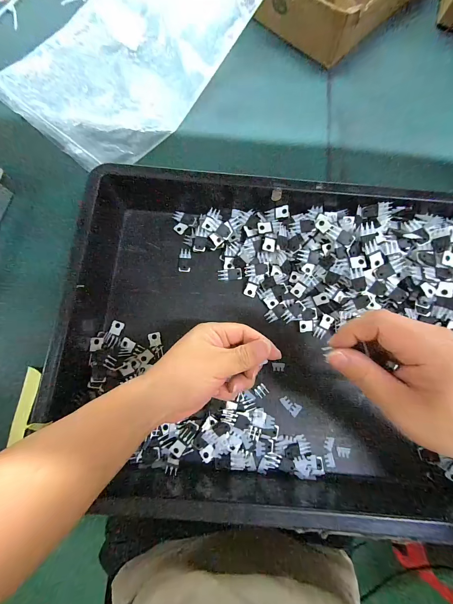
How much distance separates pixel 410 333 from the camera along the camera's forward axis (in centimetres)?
16.7

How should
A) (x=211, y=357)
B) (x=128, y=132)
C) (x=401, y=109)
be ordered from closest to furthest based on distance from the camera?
(x=211, y=357) → (x=128, y=132) → (x=401, y=109)

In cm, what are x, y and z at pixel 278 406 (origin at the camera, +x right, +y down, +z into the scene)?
(6.6, 13.4, 32.0)

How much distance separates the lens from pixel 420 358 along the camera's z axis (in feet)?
0.530

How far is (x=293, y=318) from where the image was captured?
0.338 metres

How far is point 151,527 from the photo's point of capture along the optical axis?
0.279m

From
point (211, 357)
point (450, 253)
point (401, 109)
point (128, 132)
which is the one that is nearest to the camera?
point (211, 357)

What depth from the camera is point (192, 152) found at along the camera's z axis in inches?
16.04

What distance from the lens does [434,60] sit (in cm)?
48.7

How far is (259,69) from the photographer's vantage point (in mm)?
440

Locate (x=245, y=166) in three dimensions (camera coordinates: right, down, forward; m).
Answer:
(0.031, -0.221, 0.407)

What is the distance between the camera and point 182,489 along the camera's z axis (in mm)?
289

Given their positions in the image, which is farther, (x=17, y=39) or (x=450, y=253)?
(x=17, y=39)

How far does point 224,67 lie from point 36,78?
1.098ft

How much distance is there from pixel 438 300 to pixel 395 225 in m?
0.103

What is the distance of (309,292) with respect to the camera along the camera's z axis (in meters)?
0.334

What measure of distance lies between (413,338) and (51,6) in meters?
0.846

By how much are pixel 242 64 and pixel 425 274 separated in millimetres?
455

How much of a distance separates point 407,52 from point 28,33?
0.748 m

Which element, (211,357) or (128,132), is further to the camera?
(128,132)

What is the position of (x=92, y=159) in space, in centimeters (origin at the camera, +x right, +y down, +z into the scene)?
(-21.1, -22.5, 39.5)

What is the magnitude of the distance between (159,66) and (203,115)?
0.377 feet

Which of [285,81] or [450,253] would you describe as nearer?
[450,253]
